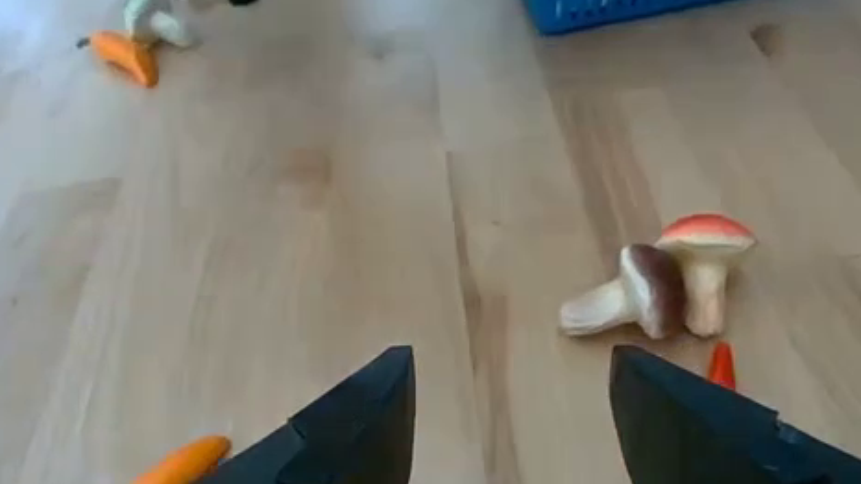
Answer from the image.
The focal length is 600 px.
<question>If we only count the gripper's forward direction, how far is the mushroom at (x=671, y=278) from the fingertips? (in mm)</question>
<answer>approximately 61 millimetres</answer>
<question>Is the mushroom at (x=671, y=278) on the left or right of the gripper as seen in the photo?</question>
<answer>right</answer>
